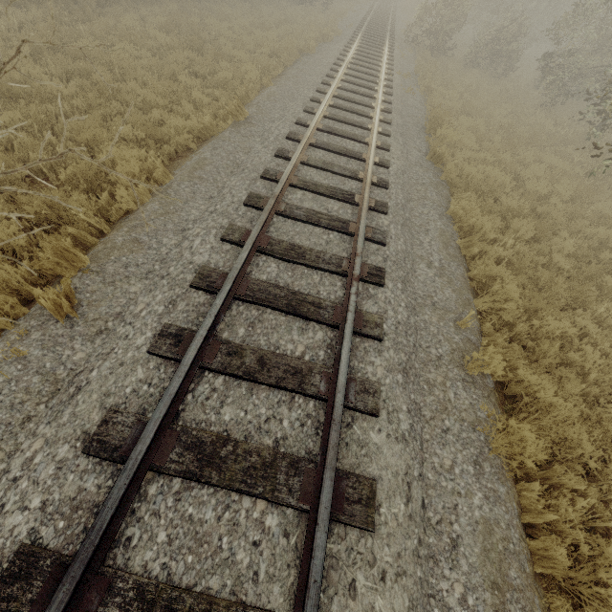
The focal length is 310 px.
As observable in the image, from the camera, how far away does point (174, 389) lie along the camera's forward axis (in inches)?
109

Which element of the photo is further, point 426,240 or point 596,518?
point 426,240

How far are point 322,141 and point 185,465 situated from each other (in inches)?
283

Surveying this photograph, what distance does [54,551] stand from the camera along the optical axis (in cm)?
214

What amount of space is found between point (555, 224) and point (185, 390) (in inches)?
367

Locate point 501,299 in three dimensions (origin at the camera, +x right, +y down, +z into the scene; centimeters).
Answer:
(330, -10, 516)

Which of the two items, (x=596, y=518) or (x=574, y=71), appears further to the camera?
(x=574, y=71)

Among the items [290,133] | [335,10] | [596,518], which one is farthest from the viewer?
[335,10]

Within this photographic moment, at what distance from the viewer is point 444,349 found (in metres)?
4.19

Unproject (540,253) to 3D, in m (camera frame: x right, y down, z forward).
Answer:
(5.21, -1.16, 6.80)

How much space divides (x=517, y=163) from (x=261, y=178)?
31.6 feet

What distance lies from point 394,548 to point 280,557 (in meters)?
0.95

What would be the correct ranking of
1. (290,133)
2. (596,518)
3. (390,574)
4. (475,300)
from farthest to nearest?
(290,133) > (475,300) > (596,518) > (390,574)

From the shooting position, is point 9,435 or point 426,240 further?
point 426,240

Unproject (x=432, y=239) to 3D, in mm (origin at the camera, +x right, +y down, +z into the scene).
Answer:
(2433, -1276, 5875)

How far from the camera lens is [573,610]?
3072 millimetres

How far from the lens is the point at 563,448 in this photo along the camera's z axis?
3693 mm

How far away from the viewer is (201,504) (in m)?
2.47

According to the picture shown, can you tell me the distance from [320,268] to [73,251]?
3.20 m

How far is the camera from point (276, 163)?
20.5 ft

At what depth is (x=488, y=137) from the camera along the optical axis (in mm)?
11344

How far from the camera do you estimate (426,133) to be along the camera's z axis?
9.73 m

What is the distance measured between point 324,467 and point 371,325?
73.5 inches
